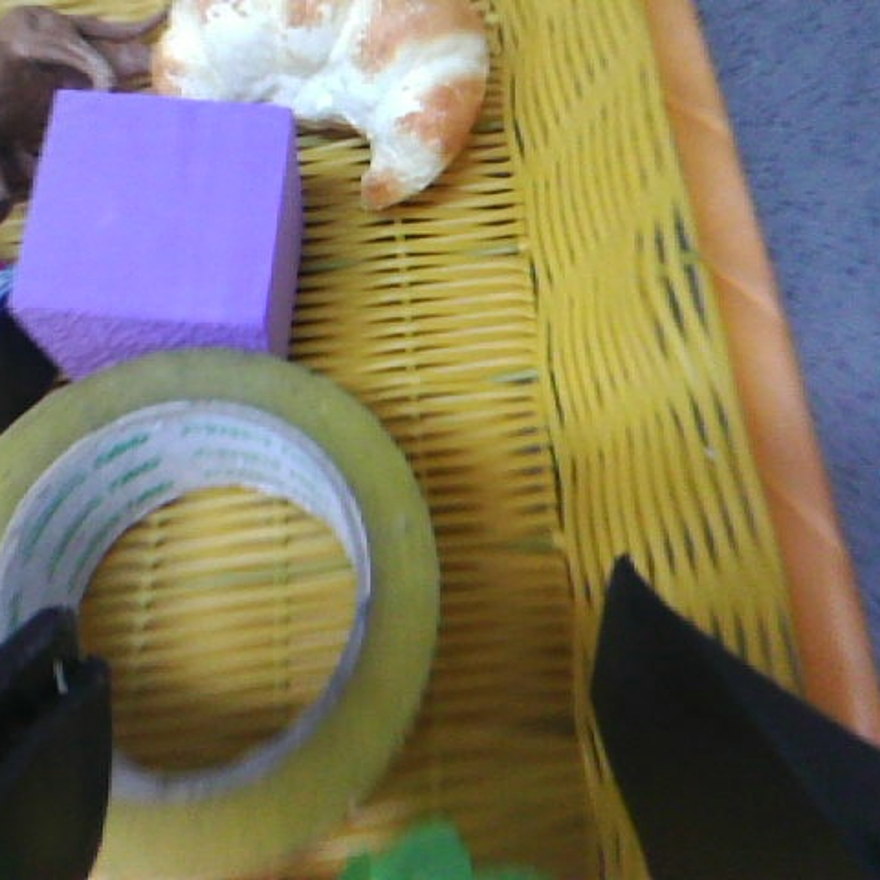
how much distance between gripper fingers and the croissant at column 387, row 68
=> It's 19.4 cm.
does the gripper's pointing line pass within 4 cm of the yellow basket at column 558, row 325
Yes or no?
=> no
How far are the pincers' tips from the tape at column 167, row 426?
=> About 11.4 cm straight-line.
